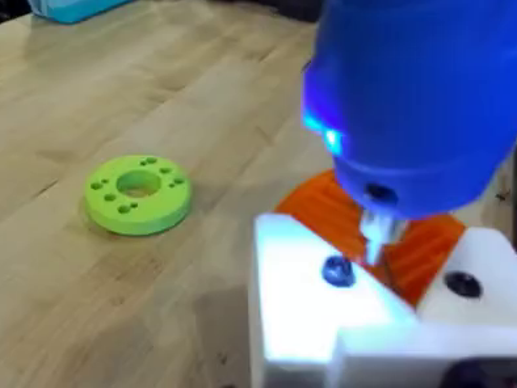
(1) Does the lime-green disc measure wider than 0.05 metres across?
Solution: Yes.
